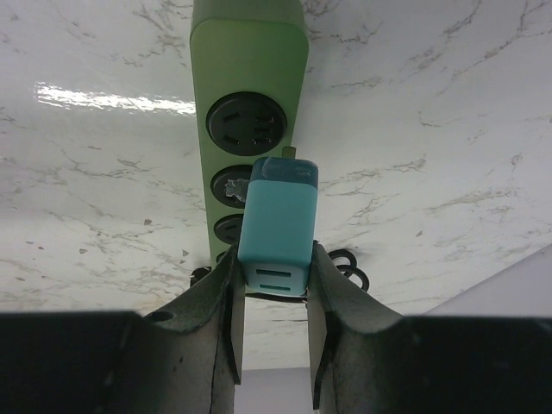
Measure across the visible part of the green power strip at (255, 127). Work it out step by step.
Physical size: about 4.5 cm
Edge pixels: (198, 133), (293, 124)
Apparent size = sqrt((293 - 198)^2 + (133 - 124)^2) = 95 px
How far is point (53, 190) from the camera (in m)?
0.23
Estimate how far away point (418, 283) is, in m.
0.45
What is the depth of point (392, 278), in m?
0.42
